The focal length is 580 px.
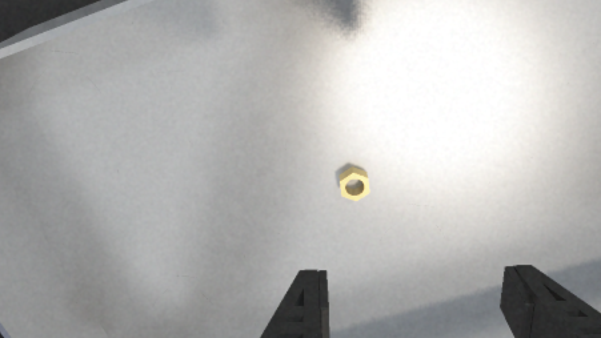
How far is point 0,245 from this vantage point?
0.251 meters

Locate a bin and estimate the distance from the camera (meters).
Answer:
[316, 69], 0.244 meters

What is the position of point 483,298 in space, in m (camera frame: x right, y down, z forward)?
(0.094, 0.066, 0.298)

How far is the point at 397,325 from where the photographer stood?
12.04 inches

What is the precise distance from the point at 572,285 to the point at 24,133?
0.899 feet

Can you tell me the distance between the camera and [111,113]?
25.3 cm

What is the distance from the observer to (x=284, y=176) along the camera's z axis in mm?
267

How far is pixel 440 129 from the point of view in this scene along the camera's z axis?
0.256m

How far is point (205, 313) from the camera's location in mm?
303

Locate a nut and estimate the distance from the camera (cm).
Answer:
[353, 192], 26.6 cm

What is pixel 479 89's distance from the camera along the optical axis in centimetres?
24.8

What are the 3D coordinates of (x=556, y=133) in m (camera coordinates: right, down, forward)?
(0.114, -0.016, 0.257)

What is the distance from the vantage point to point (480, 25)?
0.235 metres
